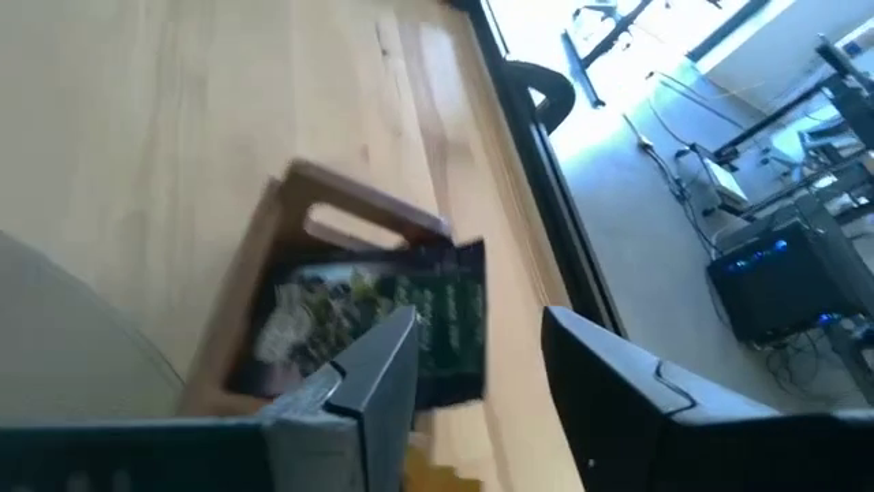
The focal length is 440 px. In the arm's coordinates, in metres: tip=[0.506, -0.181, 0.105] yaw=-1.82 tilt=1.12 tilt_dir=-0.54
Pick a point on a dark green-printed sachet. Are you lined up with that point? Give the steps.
Dark green-printed sachet: at (437, 323)
Where the gripper would land, going straight down: (337, 433)
Gap right in the picture ~ 0.011 m
Gap up in the picture ~ 0.025 m
Picture right, in the arm's axes = (cos(yaw), sin(yaw)) = (cos(-1.82), sin(-1.82)) = (-0.247, -0.969)
Picture up, in the arm's axes = (-sin(yaw), cos(yaw)) = (0.969, -0.247)
Move = gap right * picture right + gap up * picture up = 0.011 * (-0.247, -0.969) + 0.025 * (0.969, -0.247) = (0.022, -0.017) m
Target = tip + move = (0.506, -0.181) + (0.022, -0.017) = (0.528, -0.198) m
Distance to move = sqrt(0.022**2 + (-0.017)**2) = 0.028 m
Lined up (within 0.02 m)? 0.028 >= 0.02, so no
